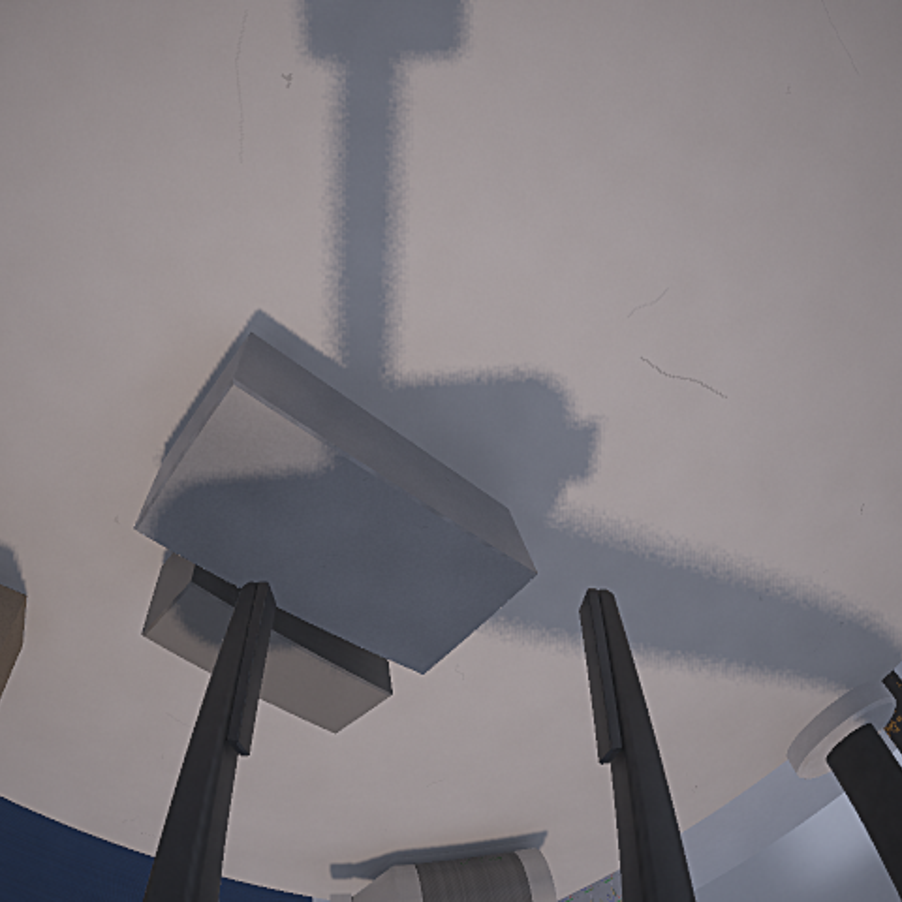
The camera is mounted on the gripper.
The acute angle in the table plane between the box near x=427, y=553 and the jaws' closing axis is 40°.
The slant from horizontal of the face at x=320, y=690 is 0°.
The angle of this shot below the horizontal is 59°.
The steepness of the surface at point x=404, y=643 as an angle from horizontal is 0°.
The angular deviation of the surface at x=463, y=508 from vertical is 0°.
